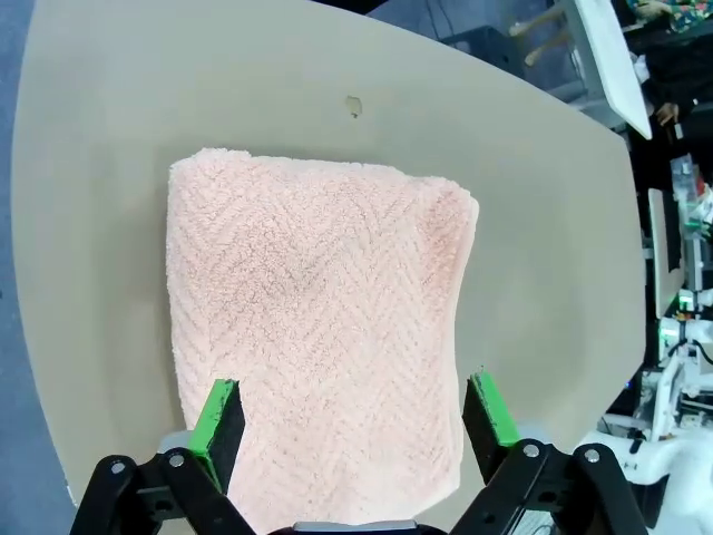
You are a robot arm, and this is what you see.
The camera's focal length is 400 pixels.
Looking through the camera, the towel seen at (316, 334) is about 26 cm away.
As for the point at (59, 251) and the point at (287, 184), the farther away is the point at (287, 184).
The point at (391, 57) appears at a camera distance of 34 cm.
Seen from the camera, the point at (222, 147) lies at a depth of 25 cm.
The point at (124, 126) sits 21 cm from the camera.
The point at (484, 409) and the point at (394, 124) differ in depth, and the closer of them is the point at (484, 409).
